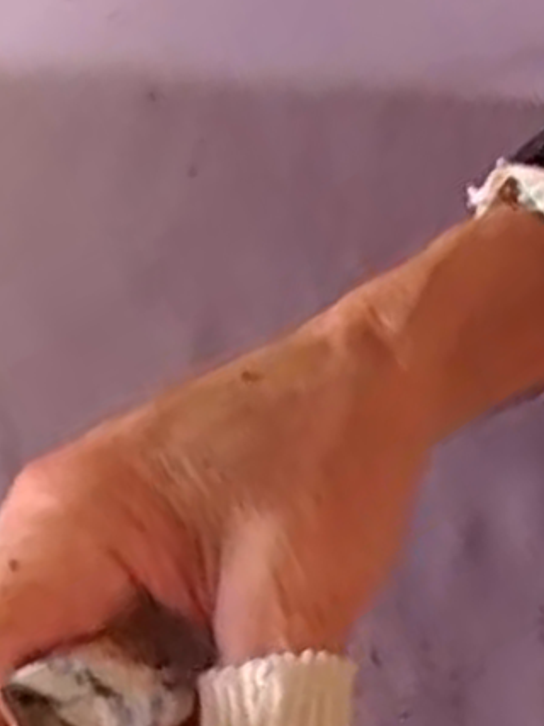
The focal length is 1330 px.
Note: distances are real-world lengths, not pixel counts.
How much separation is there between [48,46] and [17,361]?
0.438 ft

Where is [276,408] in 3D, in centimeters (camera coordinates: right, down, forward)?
(0.1, 0.8, 24.3)

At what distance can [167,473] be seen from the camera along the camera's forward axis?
23.0cm

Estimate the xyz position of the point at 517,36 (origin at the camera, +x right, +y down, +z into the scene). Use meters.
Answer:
(0.092, -0.123, 0.486)

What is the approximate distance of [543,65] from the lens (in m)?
0.481

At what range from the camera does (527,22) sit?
0.488 meters

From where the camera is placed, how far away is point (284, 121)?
18.80 inches

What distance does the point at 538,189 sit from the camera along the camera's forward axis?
0.961ft

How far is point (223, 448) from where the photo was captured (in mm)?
235

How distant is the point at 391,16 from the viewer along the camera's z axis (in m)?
0.498

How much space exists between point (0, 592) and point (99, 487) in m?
0.022

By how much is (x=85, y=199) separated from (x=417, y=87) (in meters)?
0.126

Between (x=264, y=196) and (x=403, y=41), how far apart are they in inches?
3.28

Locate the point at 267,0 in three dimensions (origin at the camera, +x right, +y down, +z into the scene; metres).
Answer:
(-0.002, -0.142, 0.515)

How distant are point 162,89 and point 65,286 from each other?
0.090 m

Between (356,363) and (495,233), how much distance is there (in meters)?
0.055

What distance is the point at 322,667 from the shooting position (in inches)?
8.62

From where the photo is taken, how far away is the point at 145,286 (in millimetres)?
461
